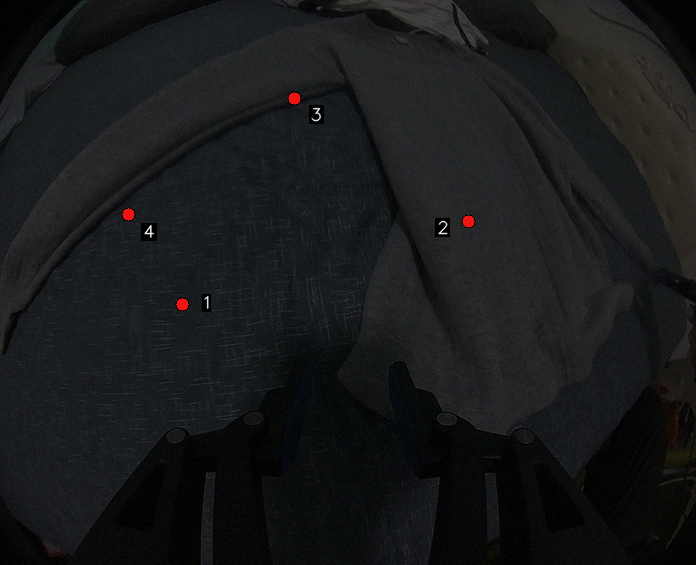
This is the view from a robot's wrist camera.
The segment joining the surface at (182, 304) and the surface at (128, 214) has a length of 11 centimeters.
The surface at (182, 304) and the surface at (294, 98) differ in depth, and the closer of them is the surface at (182, 304).
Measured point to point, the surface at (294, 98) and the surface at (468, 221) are 22 centimeters apart.
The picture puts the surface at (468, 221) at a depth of 22 centimeters.
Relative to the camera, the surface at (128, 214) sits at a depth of 16 centimeters.
